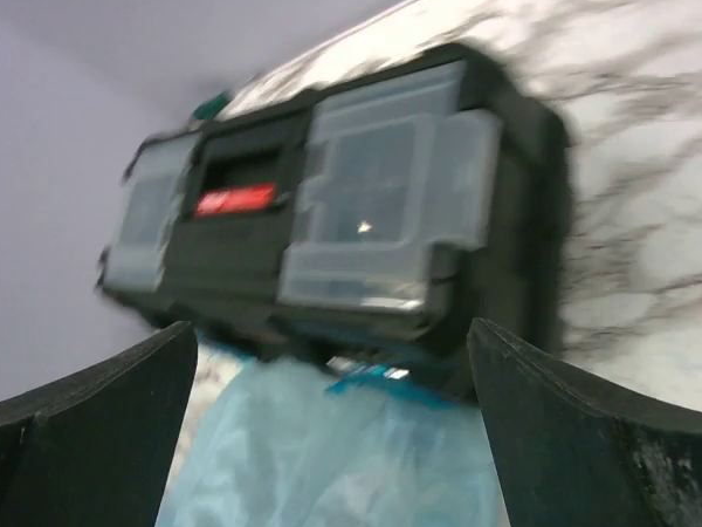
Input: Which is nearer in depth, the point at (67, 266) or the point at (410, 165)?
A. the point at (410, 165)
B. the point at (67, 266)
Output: A
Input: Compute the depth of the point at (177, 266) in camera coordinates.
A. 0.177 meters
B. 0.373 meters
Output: B
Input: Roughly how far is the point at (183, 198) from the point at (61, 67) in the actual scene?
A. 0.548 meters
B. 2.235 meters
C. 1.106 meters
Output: A
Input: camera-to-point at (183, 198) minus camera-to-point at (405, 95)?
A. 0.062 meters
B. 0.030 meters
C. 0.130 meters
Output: C
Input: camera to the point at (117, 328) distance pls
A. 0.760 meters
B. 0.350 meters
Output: A
